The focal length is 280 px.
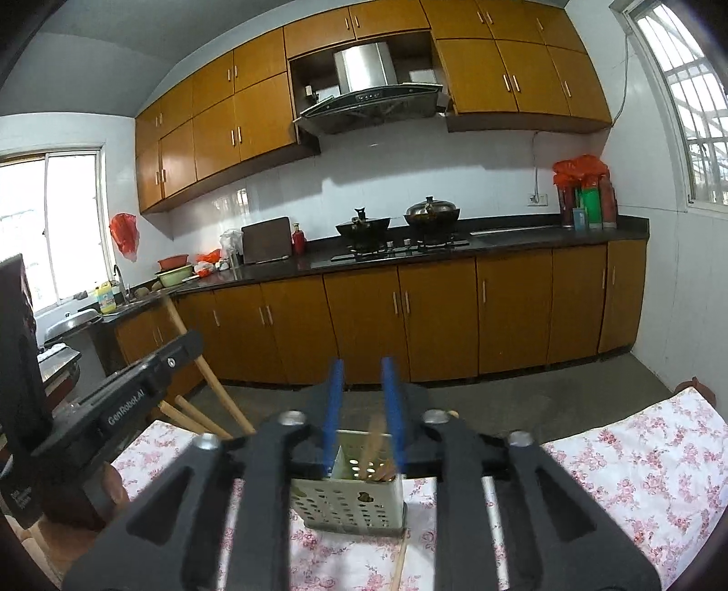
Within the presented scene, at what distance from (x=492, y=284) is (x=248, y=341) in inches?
56.80

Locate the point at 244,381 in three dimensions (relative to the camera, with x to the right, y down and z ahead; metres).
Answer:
(-0.860, 0.614, 1.847)

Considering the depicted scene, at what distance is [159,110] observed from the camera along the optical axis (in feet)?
4.792

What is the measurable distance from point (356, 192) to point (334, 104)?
66.0cm

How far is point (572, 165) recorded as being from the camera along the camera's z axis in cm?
130.8

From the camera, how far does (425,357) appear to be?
4.743 feet

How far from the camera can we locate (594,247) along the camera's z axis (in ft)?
3.510

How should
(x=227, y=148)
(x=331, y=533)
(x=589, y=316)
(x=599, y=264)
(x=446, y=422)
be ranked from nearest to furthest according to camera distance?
(x=446, y=422) < (x=331, y=533) < (x=599, y=264) < (x=589, y=316) < (x=227, y=148)

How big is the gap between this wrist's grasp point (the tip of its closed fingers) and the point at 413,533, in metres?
0.283

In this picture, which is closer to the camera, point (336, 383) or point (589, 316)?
point (336, 383)

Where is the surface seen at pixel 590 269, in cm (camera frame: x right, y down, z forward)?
(120.4, -14.3, 110.8)

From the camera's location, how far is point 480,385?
1420 mm

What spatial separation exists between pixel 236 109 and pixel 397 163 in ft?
3.783

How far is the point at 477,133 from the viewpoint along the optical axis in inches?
59.82

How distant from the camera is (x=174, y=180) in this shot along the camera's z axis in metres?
1.631

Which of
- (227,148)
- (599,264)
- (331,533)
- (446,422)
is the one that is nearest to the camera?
(446,422)

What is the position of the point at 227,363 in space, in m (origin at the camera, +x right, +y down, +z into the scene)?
(-0.937, 0.462, 1.746)

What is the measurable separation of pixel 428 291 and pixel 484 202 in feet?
2.729

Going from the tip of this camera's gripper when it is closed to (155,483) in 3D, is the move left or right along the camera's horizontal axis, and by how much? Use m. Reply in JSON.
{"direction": "left", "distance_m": 0.054}

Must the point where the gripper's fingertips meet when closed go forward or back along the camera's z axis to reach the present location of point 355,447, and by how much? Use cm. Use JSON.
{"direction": "forward", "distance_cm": 13.5}

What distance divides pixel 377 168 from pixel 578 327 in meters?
1.593

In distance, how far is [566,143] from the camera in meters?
1.370

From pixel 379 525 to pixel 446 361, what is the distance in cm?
127.1

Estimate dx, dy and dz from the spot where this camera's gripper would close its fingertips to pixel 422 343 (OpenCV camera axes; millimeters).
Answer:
(315, 203, 1291)

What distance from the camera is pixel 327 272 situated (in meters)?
1.397

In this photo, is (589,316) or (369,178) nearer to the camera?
(589,316)

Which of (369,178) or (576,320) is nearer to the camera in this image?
(576,320)
